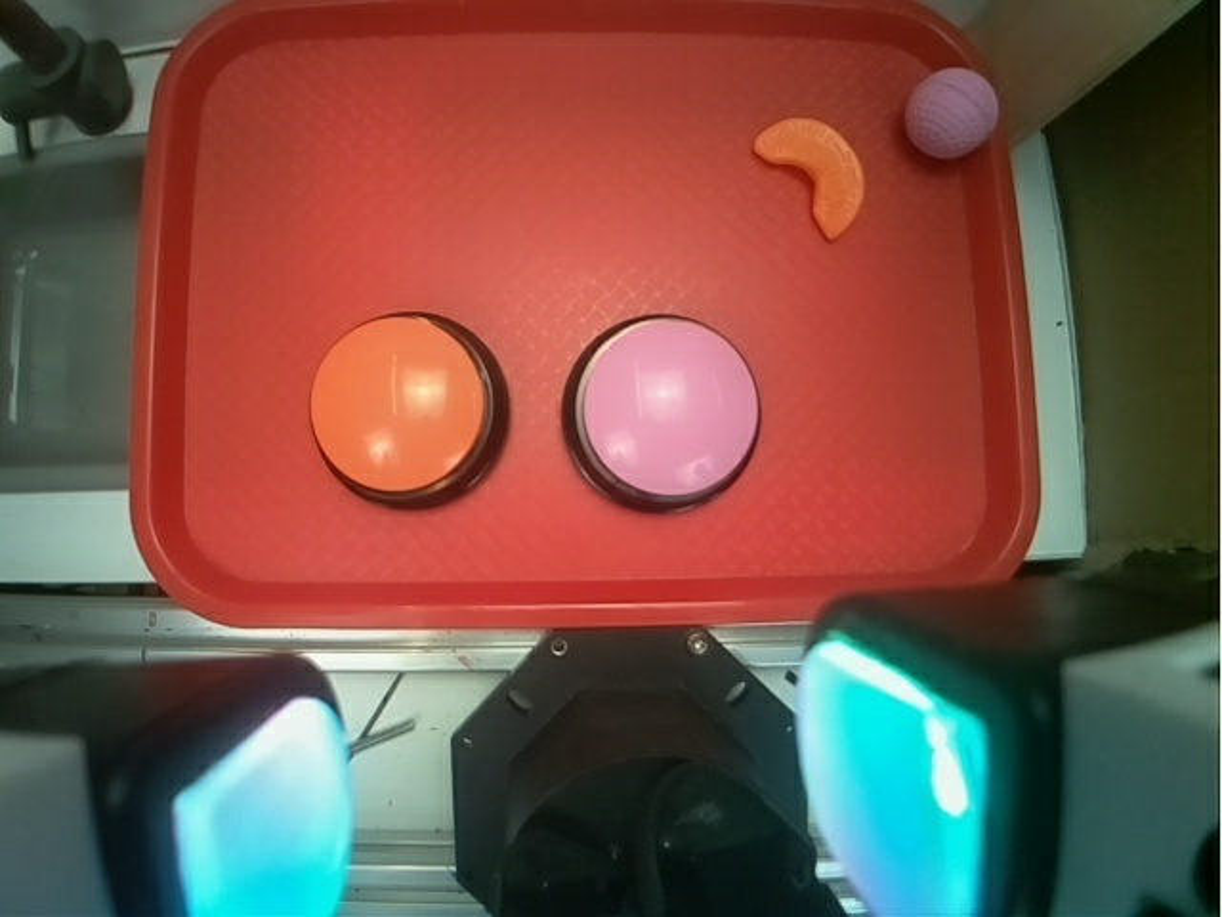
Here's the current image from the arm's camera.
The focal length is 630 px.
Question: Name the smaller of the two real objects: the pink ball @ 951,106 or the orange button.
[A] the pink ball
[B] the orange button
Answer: A

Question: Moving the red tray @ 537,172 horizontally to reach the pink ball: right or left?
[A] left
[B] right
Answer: B

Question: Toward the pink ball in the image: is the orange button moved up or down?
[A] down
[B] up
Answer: B

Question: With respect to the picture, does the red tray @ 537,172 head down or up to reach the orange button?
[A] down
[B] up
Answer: A

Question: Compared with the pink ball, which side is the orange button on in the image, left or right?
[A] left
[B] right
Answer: A

